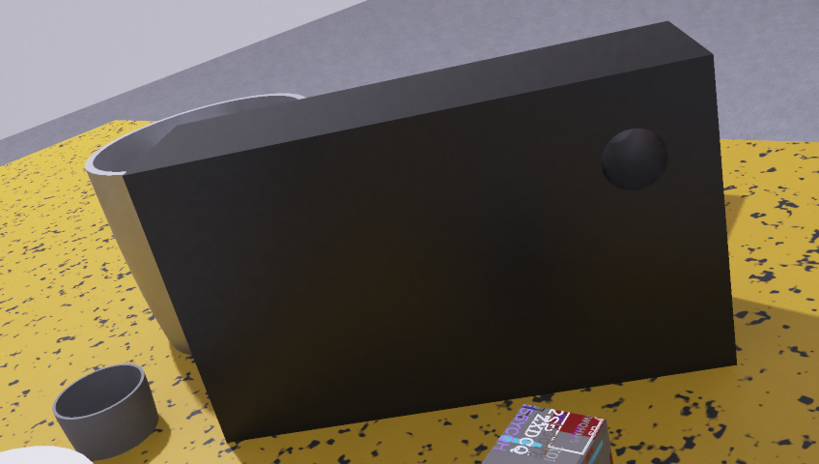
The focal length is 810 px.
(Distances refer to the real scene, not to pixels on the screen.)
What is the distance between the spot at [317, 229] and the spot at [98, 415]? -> 13 centimetres
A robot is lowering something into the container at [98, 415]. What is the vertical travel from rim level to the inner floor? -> 2 centimetres
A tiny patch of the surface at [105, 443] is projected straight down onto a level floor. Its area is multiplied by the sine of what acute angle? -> 5°
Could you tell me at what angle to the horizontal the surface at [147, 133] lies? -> 89°
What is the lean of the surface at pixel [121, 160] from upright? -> 0°
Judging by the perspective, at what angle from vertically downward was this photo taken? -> 67°
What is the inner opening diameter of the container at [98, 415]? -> 4 centimetres
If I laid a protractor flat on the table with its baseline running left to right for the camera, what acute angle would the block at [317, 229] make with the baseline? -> 3°
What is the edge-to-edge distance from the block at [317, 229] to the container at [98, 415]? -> 4 centimetres
